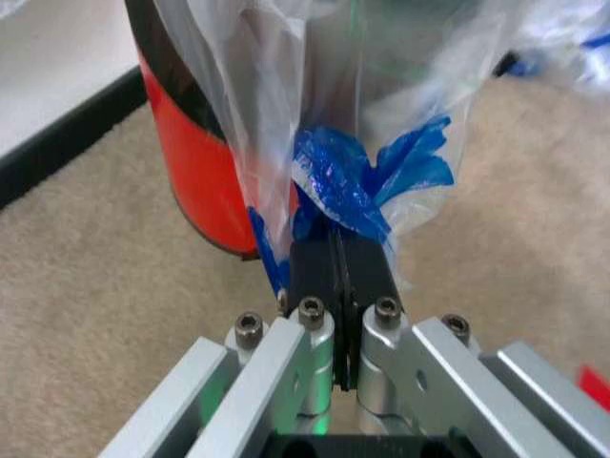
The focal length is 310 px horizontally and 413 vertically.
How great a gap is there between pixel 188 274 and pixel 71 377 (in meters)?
0.159

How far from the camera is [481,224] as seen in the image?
0.480 metres

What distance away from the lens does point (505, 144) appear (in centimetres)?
54.8

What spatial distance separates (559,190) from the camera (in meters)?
0.515

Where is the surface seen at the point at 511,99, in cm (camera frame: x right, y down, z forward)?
(39.8, -18.7, 59.3)

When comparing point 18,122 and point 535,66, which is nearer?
point 18,122

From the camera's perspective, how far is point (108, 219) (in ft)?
1.470

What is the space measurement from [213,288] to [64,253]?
209 mm

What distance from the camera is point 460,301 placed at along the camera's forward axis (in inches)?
16.89

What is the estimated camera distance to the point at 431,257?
45.1cm

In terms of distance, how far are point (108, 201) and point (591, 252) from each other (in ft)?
2.414

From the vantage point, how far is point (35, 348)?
1.231 feet

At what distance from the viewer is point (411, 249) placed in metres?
0.453

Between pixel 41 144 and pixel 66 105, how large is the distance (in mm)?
53

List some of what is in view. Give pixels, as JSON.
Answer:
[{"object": "garbage bag", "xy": [361, 177]}]

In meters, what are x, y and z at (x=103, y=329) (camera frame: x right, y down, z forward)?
(-0.256, 0.095, 0.392)
